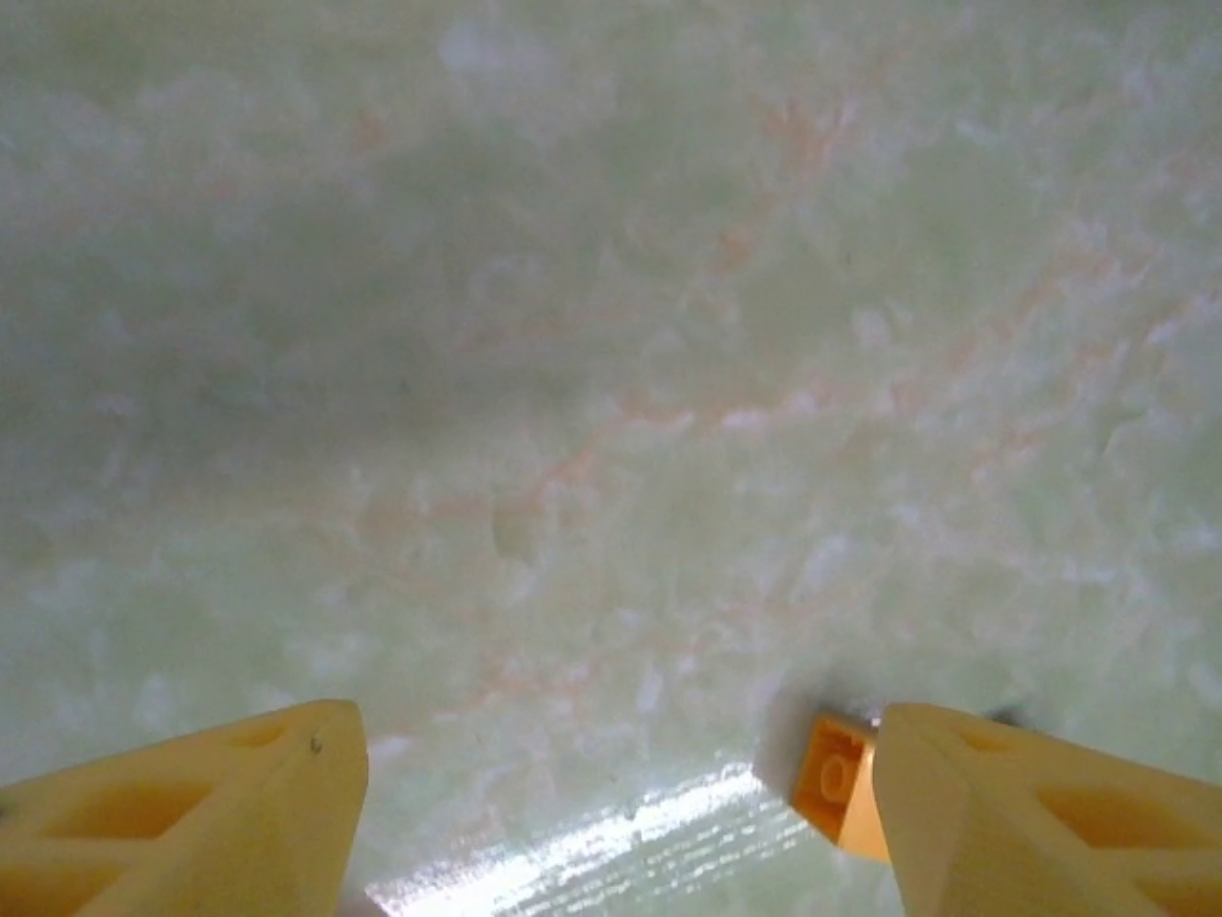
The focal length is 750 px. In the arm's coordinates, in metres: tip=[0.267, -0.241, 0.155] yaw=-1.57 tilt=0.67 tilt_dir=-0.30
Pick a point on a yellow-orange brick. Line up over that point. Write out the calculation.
Yellow-orange brick: pixel (833, 780)
Going straight down, the gripper lands at: (519, 607)
Error right in the picture ≈ 0.096 m
Error up in the picture ≈ -0.051 m
Picture right, in the arm's axes = (cos(yaw), sin(yaw)) = (cos(-1.57), sin(-1.57)) = (0.001, -1.000)
Picture up, in the arm's axes = (-sin(yaw), cos(yaw)) = (1.000, 0.001)
Move = error right × picture right + error up × picture up = 0.096 × (0.001, -1.000) + (-0.051) × (1.000, 0.001) = (-0.051, -0.096) m
Goal = tip + move = (0.267, -0.241) + (-0.051, -0.096) = (0.216, -0.337) m
Distance to move = √((-0.051)² + (-0.096)²) = 0.109 m
Lined up to begin with (within 0.02 m)? 0.109 ≥ 0.02, so no
